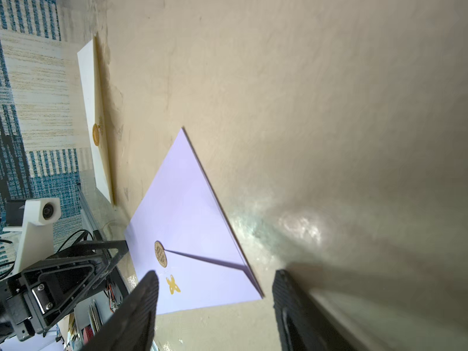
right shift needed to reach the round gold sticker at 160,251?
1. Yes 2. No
2

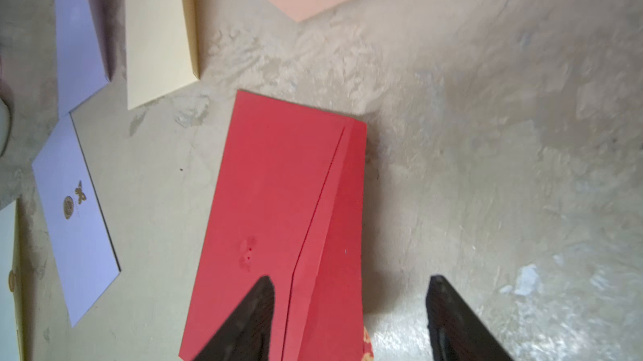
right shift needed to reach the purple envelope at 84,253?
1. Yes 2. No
2

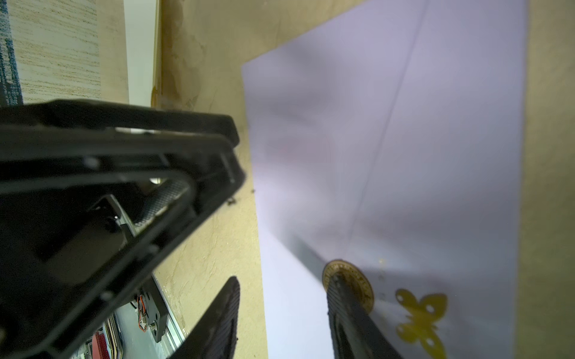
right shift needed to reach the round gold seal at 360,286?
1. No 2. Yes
2

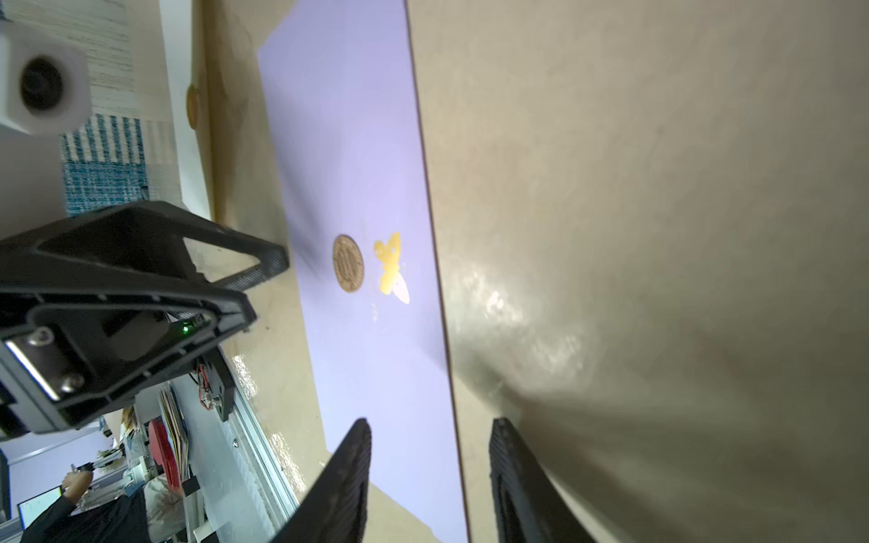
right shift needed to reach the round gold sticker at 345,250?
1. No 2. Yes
1

